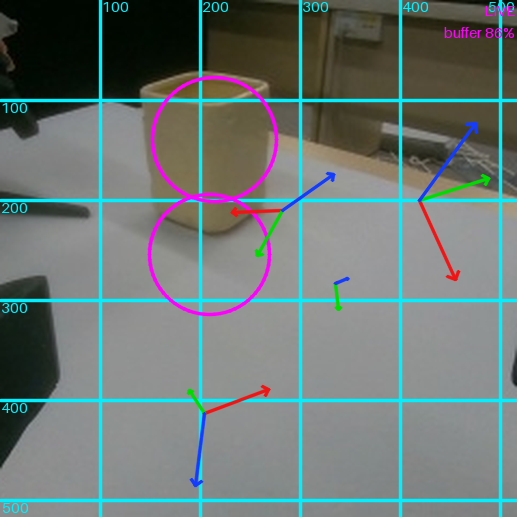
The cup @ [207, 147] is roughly 0.094 m across.
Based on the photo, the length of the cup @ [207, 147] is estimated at 0.137 m.
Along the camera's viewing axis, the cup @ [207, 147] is 0.337 m out.
